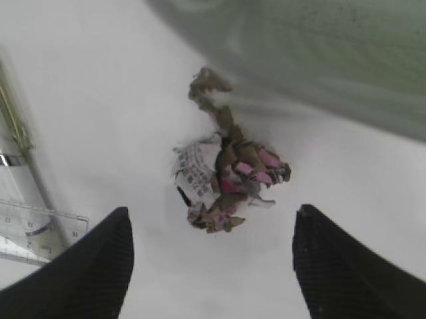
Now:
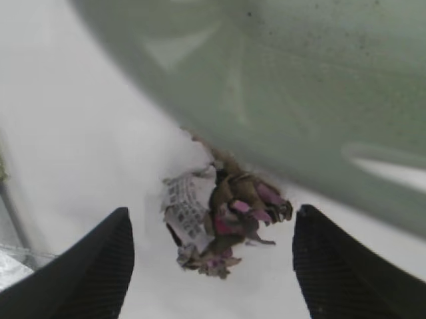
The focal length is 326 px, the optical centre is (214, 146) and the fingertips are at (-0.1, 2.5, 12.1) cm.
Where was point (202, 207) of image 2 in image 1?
[209, 169]
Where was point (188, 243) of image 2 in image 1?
[196, 202]
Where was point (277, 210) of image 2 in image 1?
[276, 172]
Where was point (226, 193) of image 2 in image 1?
[230, 155]
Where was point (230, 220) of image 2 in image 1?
[234, 181]
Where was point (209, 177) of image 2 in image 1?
[215, 143]
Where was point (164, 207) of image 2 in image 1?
[174, 171]
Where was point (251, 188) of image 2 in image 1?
[253, 152]
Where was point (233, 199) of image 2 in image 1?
[237, 161]
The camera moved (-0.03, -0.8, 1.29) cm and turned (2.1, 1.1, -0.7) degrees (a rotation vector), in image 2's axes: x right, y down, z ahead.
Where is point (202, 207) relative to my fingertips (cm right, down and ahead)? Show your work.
Match in image 1: (209, 169)
Lens distortion: small
Corrected for the turn = (209, 169) rotated by (-2.1, -1.1, 0.7) degrees = (202, 181)
Disparity in y = 181 - 207 = -26 px
Pixels from centre = 181 - 146 = 35 px
Depth = (focal length · move down - pixels from centre · move ahead) / disparity = (326 · (-0.8) - 35 · 1.29) / (-26) = (-260.8 - 45.15) / (-26) = -305.95 / (-26) = 11.8 cm
Right of the camera = (x - centre x) · depth / focal length = (202 - 214) · 11.8 / 326 = -0.4 cm
Down from the camera = (y - centre y) · depth / focal length = (207 - 146) · 11.8 / 326 = 2.2 cm
Offset = (right, down, depth) - fingertips = (-0.4, 2.2, 11.8) - (-0.1, 2.5, 12.1) = (-0.3, -0.3, -0.3) cm
Between the fingers? yes
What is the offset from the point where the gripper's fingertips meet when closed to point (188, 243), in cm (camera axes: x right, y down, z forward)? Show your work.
Match in image 1: (196, 202)
Lens distortion: small
Corrected for the turn = (196, 202) rotated by (-2.1, -1.1, 0.7) degrees = (189, 214)
Disparity in y = 214 - 243 = -29 px
Pixels from centre = 214 - 146 = 68 px
Depth = (focal length · move down - pixels from centre · move ahead) / disparity = (326 · (-0.8) - 68 · 1.29) / (-29) = (-260.8 - 87.72) / (-29) = -348.52 / (-29) = 12.0 cm
Right of the camera = (x - centre x) · depth / focal length = (188 - 214) · 12.0 / 326 = -1.0 cm
Down from the camera = (y - centre y) · depth / focal length = (243 - 146) · 12.0 / 326 = 3.6 cm
Offset = (right, down, depth) - fingertips = (-1.0, 3.6, 12.0) - (-0.1, 2.5, 12.1) = (-0.9, 1.1, -0.1) cm
Between the fingers? yes
